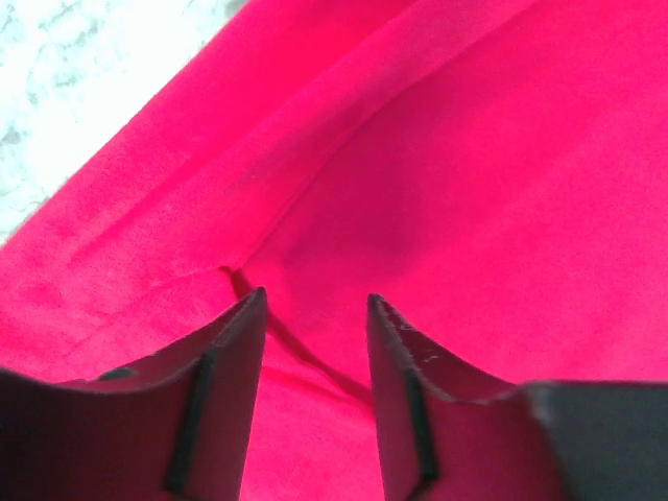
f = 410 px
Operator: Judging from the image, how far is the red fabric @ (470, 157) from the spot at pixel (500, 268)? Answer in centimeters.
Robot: 5.3
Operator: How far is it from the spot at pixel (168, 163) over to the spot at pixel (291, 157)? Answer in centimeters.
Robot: 4.3
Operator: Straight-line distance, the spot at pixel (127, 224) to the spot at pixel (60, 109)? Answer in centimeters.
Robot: 4.4
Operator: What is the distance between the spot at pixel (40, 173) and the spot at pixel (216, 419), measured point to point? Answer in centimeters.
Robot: 12.1
